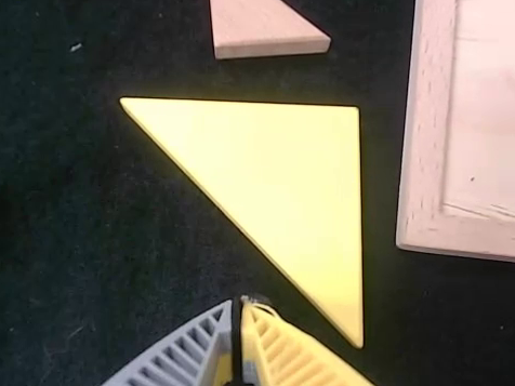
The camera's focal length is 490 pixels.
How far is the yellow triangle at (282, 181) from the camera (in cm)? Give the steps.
Actual span ≈ 4.9 cm
Opposite edges: (237, 226), (357, 109)
Span in the image = sqrt((357 - 237)^2 + (226 - 109)^2) = 168 px
Depth = focal length * actual span / span in the image = 490 * 4.9 / 168 = 14.3 cm
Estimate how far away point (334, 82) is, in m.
0.144
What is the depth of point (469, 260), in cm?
14.1
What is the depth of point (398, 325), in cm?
13.8
